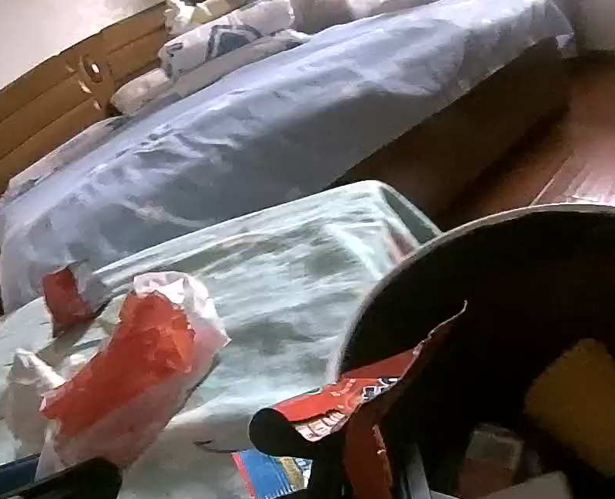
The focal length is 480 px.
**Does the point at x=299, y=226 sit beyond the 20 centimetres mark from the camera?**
yes

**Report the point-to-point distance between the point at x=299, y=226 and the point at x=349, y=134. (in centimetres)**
about 56 centimetres

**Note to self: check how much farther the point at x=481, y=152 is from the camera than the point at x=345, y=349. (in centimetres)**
about 106 centimetres

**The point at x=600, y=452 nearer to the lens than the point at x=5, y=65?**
yes

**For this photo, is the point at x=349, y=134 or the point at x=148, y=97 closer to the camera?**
the point at x=349, y=134

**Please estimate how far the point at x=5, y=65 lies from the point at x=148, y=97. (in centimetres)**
about 93 centimetres

